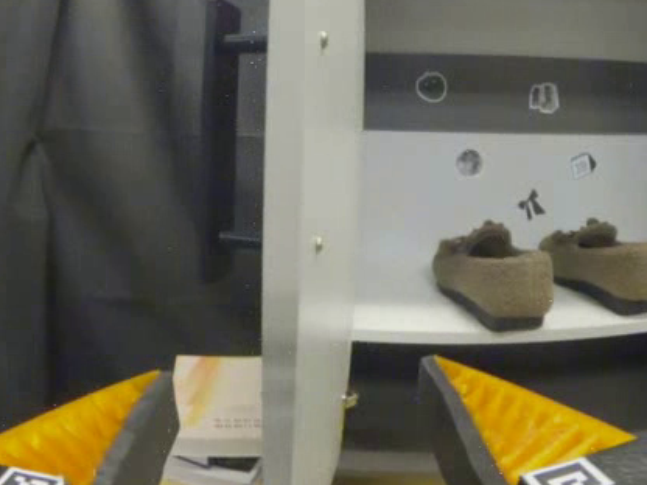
Input: What's the spatial distance between the spot at pixel 285,173 and the spot at pixel 84,263?
(A) 1.046 meters (B) 0.685 meters (C) 0.294 meters (D) 0.449 meters
Output: (A)
Input: Give me the direct distance from the spot at pixel 198,420 to the spot at pixel 89,355.
(A) 0.494 meters (B) 0.768 meters (C) 0.318 meters
Output: (A)
Input: Is the distance from the camera to the spot at pixel 230,478 greater than the distance to the spot at pixel 84,263?
(A) No (B) Yes
Output: (A)
Input: camera to the spot at pixel 577,221 distance pls
(A) 1.084 meters (B) 0.708 meters
Output: (B)
Input: What's the range from the camera to the spot at pixel 285,173?
(A) 0.094 meters (B) 0.189 meters
Output: (B)
Input: Out of the spot at pixel 510,47 and the spot at pixel 89,355, which one is the farther away?
(A) the spot at pixel 510,47 (B) the spot at pixel 89,355
Output: (B)
Input: In the actual world, the spot at pixel 230,478 is how far from the spot at pixel 577,221?
(A) 0.447 meters (B) 0.746 meters
Output: (B)
Input: What distance separates the spot at pixel 198,420 from the camera?
(A) 0.412 meters (B) 0.813 meters (C) 0.208 meters (D) 1.606 meters
Output: (B)
